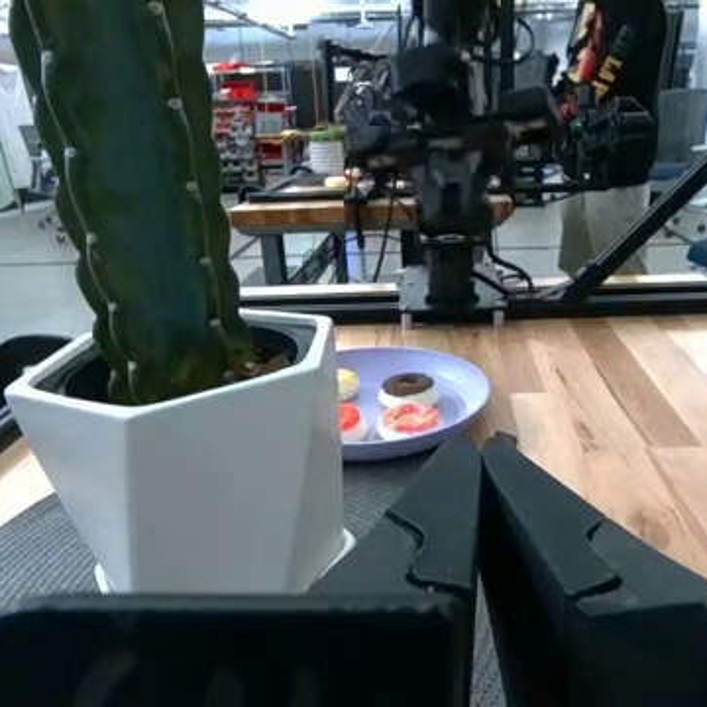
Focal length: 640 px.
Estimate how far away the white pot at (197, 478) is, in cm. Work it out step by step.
Real span ≈ 12.5 cm
Edge pixels: (42, 465), (338, 447)
Span in the image = √((338 − 42)² + (465 − 447)²) = 297 px
Distance from the camera = focal length × real span / span in the image = 640 × 12.5 / 297 = 26.9 cm
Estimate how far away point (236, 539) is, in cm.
27.2
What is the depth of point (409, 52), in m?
0.520
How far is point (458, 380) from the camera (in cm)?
55.6
